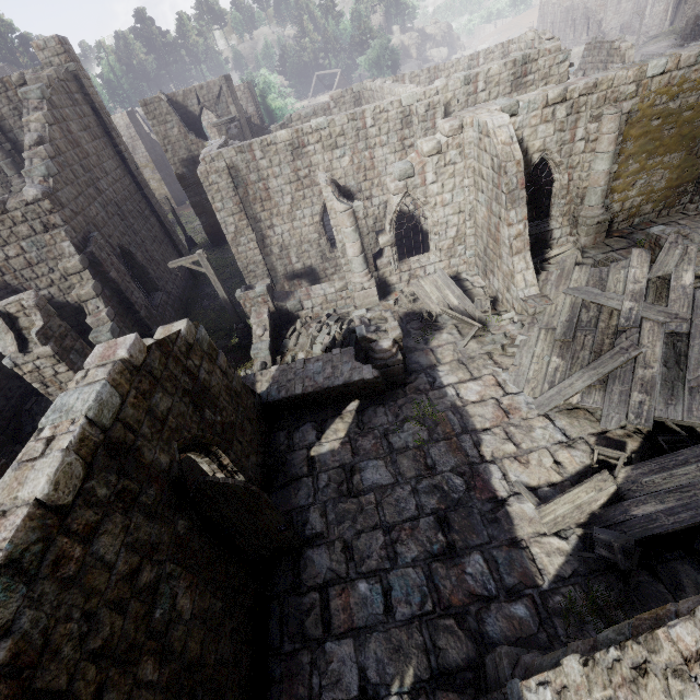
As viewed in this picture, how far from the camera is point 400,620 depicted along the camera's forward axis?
275 inches

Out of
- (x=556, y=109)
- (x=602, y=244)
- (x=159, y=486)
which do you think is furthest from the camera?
(x=602, y=244)

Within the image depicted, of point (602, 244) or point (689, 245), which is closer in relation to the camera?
point (689, 245)

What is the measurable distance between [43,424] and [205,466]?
13.1ft

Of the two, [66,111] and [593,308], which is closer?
[593,308]

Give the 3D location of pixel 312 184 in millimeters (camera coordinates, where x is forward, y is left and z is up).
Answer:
(16234, 1750, 7686)

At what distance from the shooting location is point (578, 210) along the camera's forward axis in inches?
575

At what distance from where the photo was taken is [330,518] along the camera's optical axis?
8.91 meters

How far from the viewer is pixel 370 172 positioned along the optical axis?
53.7 feet

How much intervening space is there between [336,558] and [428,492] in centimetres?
269

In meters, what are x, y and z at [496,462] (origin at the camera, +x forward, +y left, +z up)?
(8.99, -3.75, -2.88)

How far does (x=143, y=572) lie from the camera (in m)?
4.82

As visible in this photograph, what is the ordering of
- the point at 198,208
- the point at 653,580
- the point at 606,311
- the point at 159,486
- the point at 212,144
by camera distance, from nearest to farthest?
the point at 159,486 < the point at 653,580 < the point at 606,311 < the point at 212,144 < the point at 198,208

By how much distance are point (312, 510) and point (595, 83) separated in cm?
1657

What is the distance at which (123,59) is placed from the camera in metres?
70.5

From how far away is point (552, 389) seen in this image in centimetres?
988

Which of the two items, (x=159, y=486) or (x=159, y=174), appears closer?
(x=159, y=486)

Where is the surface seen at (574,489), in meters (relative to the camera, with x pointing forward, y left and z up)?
(7.50, -4.82, -2.99)

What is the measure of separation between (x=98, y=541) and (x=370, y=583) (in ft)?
18.2

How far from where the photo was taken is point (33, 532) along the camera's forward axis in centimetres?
357

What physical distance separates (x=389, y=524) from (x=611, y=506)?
4.80 metres

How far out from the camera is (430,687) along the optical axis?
20.3 ft

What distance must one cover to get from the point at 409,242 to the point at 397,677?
17.3 meters
